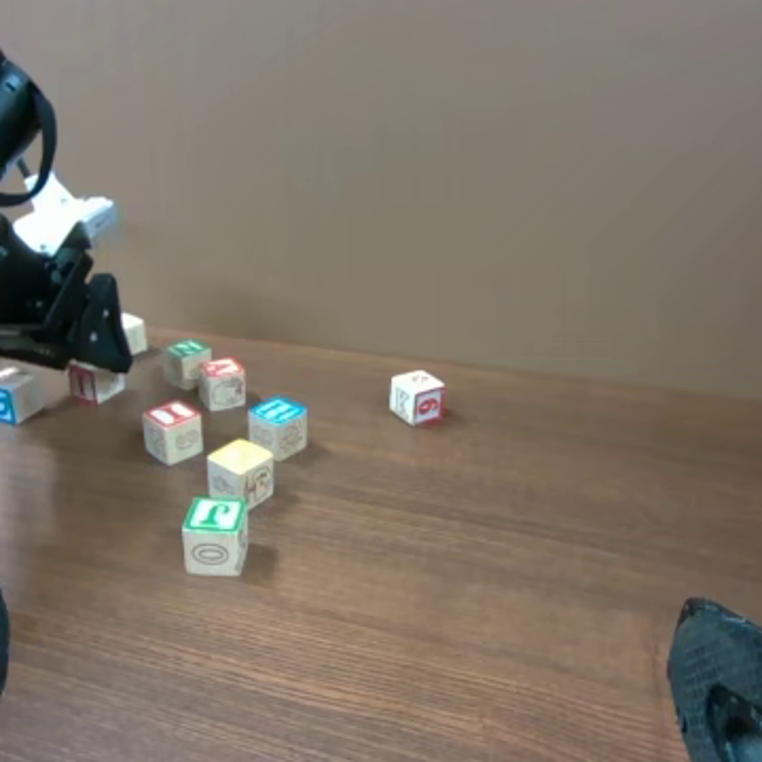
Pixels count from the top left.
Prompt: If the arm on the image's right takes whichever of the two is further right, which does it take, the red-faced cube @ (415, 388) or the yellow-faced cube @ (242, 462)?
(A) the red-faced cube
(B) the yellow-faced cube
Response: A

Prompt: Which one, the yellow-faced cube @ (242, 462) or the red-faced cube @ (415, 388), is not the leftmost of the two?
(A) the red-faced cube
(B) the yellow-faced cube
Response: A

